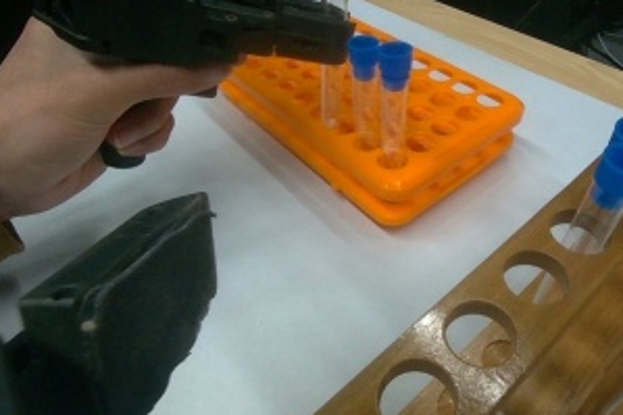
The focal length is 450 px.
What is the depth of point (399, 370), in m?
0.140
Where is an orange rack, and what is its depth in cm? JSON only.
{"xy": [463, 115], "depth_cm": 30.3}
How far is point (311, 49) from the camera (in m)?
0.234
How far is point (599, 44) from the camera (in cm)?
174.7
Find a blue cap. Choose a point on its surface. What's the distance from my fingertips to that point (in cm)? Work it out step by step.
Where the fingertips would meet: pixel (416, 213), depth ≈ 11.2 cm
Blue cap: pixel (394, 51), depth ≈ 21.6 cm
Forward = object depth - fingertip depth = 21.6 - 11.2 = 10.4 cm
Right of the fingertips ≈ -0.2 cm
Down from the fingertips ≈ -7.1 cm
Total distance = sqrt(forward^2 + right^2 + down^2) = sqrt(10.4^2 + (-0.2)^2 + (-7.1)^2) = 12.6 cm
